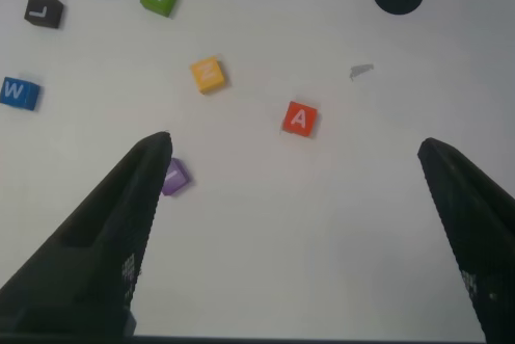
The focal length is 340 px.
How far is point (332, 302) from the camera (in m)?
0.351
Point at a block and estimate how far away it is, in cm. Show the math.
Pixel: (18, 95)
Edges: (16, 106), (22, 81)
Size in the image = √((22 − 16)² + (106 − 81)²) = 26 px
Actual size ≈ 2.8 cm
Distance from the camera = focal length × actual size ÷ size in the image = 340 × 2.8 ÷ 26 = 36.6 cm
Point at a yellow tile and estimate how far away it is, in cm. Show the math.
Pixel: (207, 73)
Edges: (202, 60), (213, 88)
Size in the image = √((213 − 202)² + (88 − 60)²) = 30 px
Actual size ≈ 3.2 cm
Distance from the camera = focal length × actual size ÷ size in the image = 340 × 3.2 ÷ 30 = 36.3 cm
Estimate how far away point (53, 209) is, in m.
0.360
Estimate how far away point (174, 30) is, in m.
0.374
